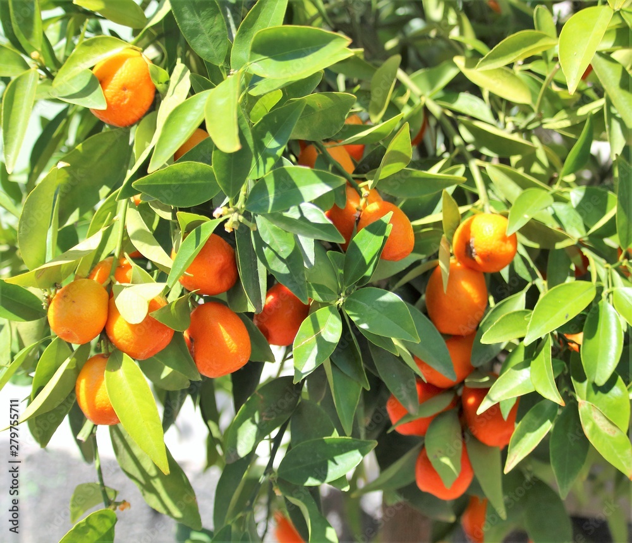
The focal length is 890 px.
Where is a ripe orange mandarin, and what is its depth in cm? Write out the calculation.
Pixel: (124, 88)
Edges: (122, 126), (127, 48)
Apparent size = √((127 − 122)² + (126 − 48)²) = 78 px
Actual size ≈ 4.2 cm
Distance from the camera = focal length × actual size ÷ apparent size = 890 × 4.2 ÷ 78 = 47.9 cm
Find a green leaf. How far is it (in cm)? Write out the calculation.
Pixel: (136, 406)
Edges: (112, 353), (165, 473)
Apparent size = √((165 − 112)² + (473 − 353)²) = 131 px
Actual size ≈ 6.5 cm
Distance from the camera = focal length × actual size ÷ apparent size = 890 × 6.5 ÷ 131 = 44.2 cm
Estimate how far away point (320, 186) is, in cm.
40.0
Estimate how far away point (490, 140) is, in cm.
57.1
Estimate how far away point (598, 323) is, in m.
0.49
